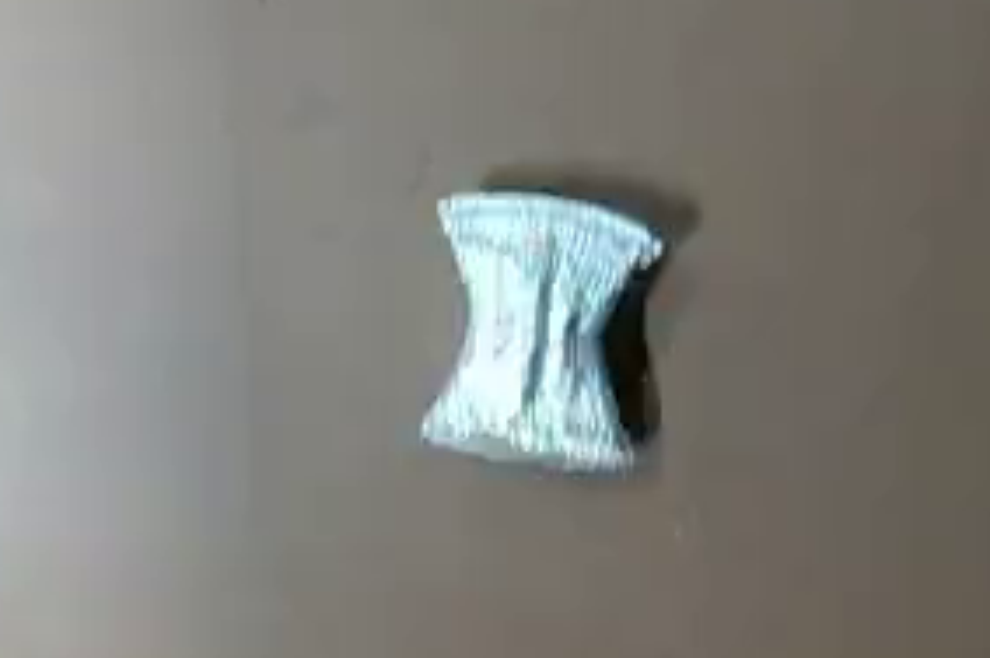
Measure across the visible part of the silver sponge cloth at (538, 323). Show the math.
True size ≈ 12.1 cm
Edges: (520, 460), (555, 197)
Apparent size = sqrt((555 - 520)^2 + (460 - 197)^2) = 265 px
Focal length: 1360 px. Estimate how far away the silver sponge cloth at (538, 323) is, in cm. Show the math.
Distance from the camera = focal length * true size / apparent size = 1360 * 12.1 / 265 = 62.1 cm
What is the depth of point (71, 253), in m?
0.61
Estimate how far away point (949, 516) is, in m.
0.61
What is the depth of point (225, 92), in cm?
58.4
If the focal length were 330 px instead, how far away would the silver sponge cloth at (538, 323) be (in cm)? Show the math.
Distance from the camera = focal length * true size / apparent size = 330 * 12.1 / 265 = 15.1 cm
